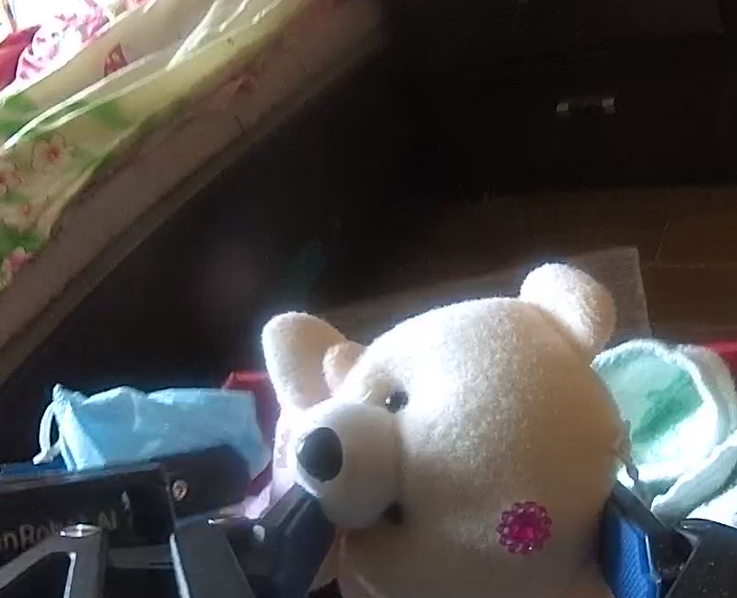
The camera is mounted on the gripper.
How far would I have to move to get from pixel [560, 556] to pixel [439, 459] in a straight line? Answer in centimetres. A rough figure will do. 3 cm
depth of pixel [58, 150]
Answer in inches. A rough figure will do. 25 in
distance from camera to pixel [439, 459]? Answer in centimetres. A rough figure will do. 11 cm
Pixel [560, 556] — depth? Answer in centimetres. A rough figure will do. 11 cm
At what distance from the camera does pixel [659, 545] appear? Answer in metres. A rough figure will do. 0.09 m
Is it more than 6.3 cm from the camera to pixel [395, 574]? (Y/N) Y
